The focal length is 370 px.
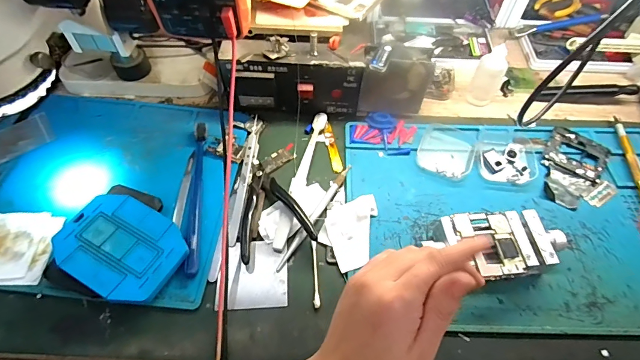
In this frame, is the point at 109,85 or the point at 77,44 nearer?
the point at 77,44

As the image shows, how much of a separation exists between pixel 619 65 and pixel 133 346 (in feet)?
2.262

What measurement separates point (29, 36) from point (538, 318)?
47.0 centimetres

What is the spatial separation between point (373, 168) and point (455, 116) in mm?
142

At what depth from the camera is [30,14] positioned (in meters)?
0.257

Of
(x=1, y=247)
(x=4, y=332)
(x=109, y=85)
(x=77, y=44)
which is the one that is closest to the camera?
(x=4, y=332)

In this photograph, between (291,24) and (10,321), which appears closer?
(10,321)

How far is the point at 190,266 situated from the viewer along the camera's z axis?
0.354 m

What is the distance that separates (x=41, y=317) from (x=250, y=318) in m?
0.186

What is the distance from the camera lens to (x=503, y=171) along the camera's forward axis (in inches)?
16.56

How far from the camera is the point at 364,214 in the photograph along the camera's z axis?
0.387 meters

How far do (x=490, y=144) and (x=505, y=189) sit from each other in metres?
0.060

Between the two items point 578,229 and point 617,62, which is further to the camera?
point 617,62

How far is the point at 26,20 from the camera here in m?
0.257

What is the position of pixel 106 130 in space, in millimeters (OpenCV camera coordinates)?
(-259, -59, 448)

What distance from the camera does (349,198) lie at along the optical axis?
409 mm

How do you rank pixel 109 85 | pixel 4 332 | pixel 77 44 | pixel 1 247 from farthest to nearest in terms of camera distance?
1. pixel 109 85
2. pixel 77 44
3. pixel 1 247
4. pixel 4 332

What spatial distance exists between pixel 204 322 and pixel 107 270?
0.100 meters

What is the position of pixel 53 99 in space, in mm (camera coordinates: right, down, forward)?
(-343, -104, 477)

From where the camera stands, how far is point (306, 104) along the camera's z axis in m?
0.467

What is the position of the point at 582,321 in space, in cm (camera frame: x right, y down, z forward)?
(23.8, 12.8, 33.5)

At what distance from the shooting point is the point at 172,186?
1.347 feet

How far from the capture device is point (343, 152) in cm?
44.5
